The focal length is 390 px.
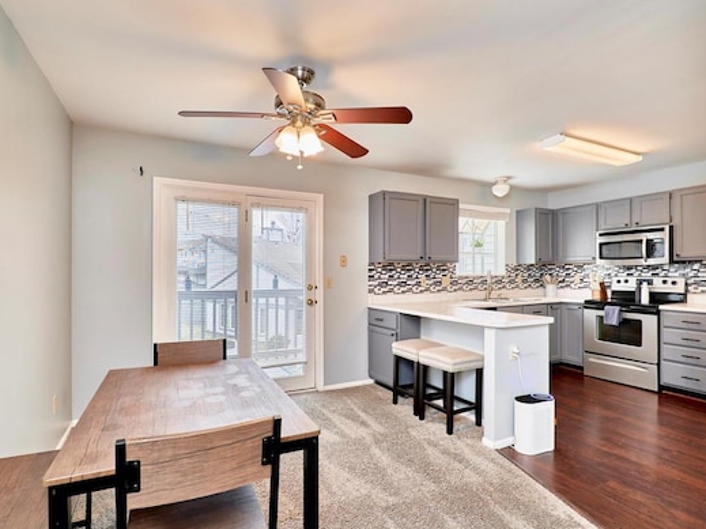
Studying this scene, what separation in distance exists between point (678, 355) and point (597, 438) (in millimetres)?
1787

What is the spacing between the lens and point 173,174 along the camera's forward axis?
3.45 m

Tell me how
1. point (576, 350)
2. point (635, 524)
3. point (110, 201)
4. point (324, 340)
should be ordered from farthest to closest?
1. point (576, 350)
2. point (324, 340)
3. point (110, 201)
4. point (635, 524)

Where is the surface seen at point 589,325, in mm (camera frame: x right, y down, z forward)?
(2842, 740, 4702)

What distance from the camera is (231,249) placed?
366 cm

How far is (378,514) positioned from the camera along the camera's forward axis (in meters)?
2.00

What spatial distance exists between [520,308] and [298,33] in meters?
3.98

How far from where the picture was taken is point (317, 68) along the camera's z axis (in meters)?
2.23

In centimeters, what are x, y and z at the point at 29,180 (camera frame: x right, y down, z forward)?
(-175, -45, 210)

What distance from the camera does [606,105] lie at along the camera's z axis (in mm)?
2752

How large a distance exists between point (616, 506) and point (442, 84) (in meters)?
2.59

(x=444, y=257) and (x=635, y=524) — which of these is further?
(x=444, y=257)

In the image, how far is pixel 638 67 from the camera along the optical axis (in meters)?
2.25

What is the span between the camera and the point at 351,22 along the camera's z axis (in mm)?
1824

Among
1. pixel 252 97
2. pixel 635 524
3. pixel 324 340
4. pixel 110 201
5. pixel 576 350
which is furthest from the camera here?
pixel 576 350

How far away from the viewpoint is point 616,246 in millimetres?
4767

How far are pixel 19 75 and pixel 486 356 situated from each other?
3229 millimetres

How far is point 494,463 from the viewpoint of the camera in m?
2.54

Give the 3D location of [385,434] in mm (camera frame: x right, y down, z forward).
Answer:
(248, 1301, 2965)

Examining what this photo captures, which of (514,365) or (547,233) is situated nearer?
(514,365)

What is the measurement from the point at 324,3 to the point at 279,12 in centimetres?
22

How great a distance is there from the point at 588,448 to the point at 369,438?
5.10 feet

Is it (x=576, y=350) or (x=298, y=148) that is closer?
(x=298, y=148)
